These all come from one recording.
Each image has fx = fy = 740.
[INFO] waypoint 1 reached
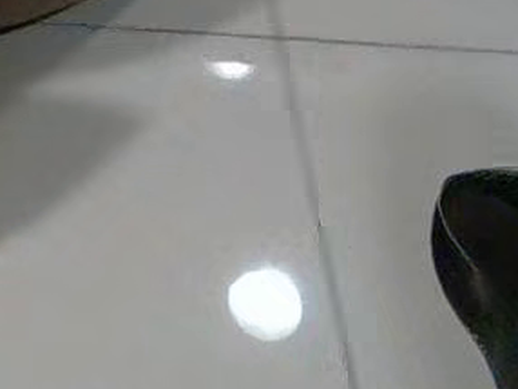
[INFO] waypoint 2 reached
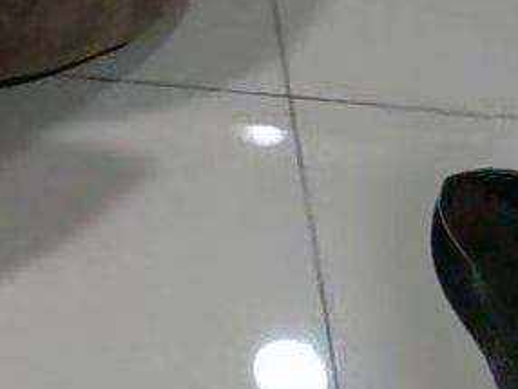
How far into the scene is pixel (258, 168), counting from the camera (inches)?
28.4 inches
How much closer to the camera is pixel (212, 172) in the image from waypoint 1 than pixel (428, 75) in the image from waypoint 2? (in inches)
8.0 inches
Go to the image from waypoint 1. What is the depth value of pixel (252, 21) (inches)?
30.1 inches
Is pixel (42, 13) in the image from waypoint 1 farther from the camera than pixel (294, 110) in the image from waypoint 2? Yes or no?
No
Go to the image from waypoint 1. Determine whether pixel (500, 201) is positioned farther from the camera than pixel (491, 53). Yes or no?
No
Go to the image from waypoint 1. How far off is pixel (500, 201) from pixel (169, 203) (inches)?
21.1 inches
